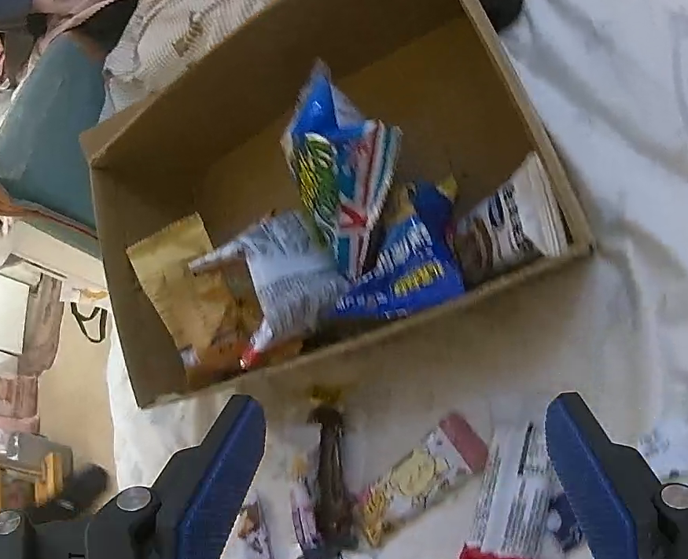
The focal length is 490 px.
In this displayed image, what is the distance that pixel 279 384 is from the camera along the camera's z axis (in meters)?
0.338

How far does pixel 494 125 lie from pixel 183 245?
0.202m

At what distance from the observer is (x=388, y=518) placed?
247 mm

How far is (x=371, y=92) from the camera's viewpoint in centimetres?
31.2

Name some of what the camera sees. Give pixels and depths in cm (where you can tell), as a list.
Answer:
- small brown bar [259, 556]: 29.3 cm
- yellow cartoon pack [421, 477]: 24.3 cm
- red-and-white bar [507, 520]: 19.9 cm
- cardboard box [338, 351]
- dark stick pack [332, 473]: 27.5 cm

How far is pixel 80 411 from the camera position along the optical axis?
5.309 feet

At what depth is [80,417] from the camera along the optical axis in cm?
160.8

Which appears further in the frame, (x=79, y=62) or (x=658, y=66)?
(x=79, y=62)

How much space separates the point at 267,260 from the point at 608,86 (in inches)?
8.92

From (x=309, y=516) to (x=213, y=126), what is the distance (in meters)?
0.270

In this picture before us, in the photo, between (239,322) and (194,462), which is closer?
(194,462)

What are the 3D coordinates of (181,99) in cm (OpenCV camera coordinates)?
(-10.8, -11.5, 28.6)

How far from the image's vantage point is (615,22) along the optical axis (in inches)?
9.90

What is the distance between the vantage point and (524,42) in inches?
11.89

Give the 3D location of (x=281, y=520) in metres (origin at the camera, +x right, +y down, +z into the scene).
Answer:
(-0.046, 0.162, 0.297)

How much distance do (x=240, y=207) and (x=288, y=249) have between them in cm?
11.4

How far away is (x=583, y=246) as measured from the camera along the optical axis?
159mm

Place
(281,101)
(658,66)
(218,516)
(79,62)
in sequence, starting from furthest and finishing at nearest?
1. (79,62)
2. (281,101)
3. (658,66)
4. (218,516)
